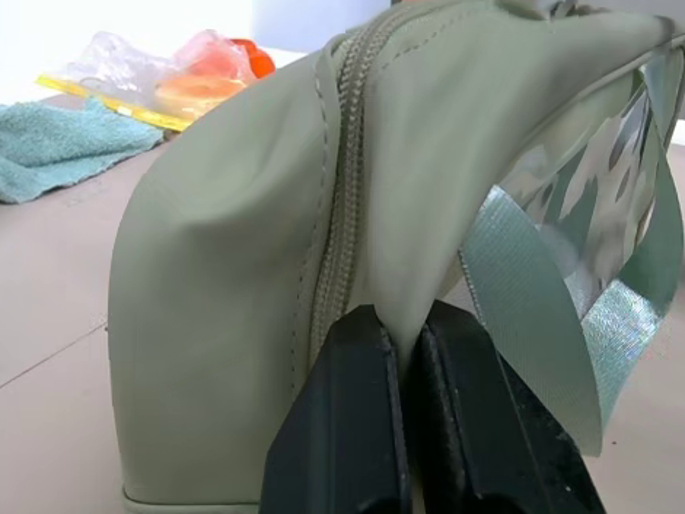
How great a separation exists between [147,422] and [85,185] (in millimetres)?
407

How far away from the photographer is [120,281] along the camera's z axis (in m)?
0.105

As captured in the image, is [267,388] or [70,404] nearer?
[267,388]

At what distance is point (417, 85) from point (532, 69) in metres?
0.023

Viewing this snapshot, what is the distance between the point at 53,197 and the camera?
0.451 meters

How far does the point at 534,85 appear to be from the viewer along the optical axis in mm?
109

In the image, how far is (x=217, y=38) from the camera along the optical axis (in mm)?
573

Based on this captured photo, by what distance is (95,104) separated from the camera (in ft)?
1.664

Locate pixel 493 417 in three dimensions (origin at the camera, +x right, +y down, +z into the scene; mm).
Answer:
(17, 18, 64)

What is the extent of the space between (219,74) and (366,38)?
48.0 cm

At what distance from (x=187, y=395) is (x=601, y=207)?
134 mm

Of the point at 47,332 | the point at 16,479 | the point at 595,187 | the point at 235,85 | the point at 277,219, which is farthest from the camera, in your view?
the point at 235,85

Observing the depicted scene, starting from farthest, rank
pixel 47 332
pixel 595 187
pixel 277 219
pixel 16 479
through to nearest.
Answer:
pixel 47 332 → pixel 16 479 → pixel 595 187 → pixel 277 219

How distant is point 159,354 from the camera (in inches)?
4.14

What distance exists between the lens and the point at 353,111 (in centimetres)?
10.2

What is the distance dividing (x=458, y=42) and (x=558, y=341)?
2.46 inches

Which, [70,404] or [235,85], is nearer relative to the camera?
[70,404]

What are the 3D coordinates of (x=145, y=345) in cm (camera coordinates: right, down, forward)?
(-3.6, 1.6, 10.5)

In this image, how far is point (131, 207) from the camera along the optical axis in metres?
0.107

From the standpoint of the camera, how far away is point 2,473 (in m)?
0.221

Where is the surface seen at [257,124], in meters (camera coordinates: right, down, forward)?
(-0.015, -0.024, 0.106)

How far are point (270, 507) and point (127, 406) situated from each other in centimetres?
5.9
